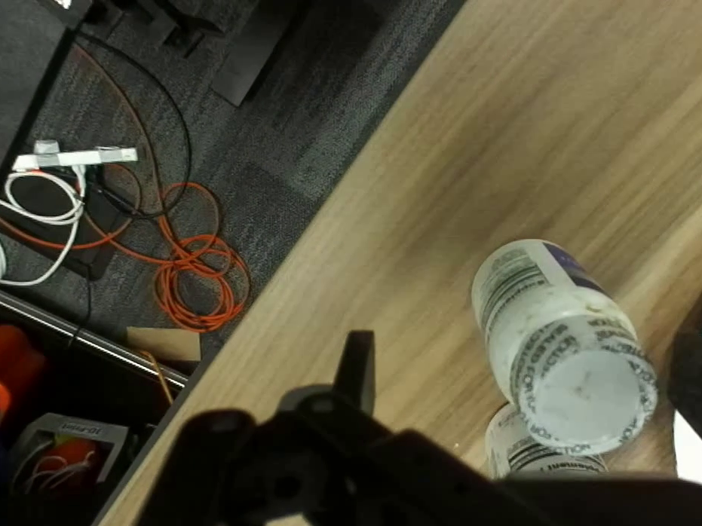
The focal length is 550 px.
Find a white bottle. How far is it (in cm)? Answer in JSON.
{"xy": [573, 374], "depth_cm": 15.1}
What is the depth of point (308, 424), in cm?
10.9
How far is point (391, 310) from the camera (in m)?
0.234
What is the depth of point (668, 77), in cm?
20.4
